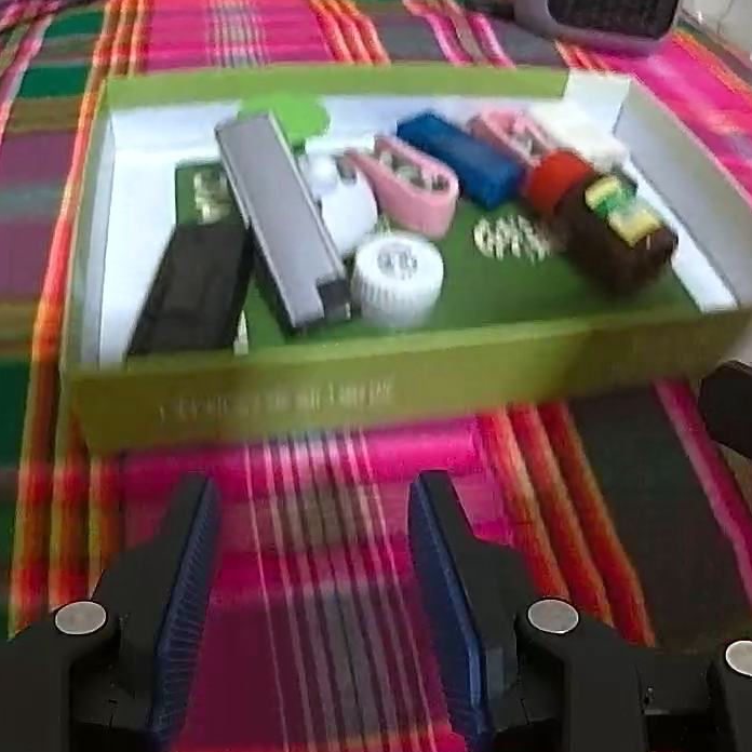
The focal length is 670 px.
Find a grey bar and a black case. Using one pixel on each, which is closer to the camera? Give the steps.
Grey bar: pixel (282, 223), depth ≈ 20.2 cm
Black case: pixel (195, 293), depth ≈ 17.8 cm
Compare the depths: 17.8 < 20.2
Closer to the camera: black case
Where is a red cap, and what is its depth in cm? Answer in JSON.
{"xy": [556, 183], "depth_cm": 22.4}
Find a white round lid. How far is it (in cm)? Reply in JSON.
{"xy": [397, 281], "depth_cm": 19.1}
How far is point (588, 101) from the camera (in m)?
0.278
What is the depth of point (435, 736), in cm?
12.5
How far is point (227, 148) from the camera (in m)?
0.211
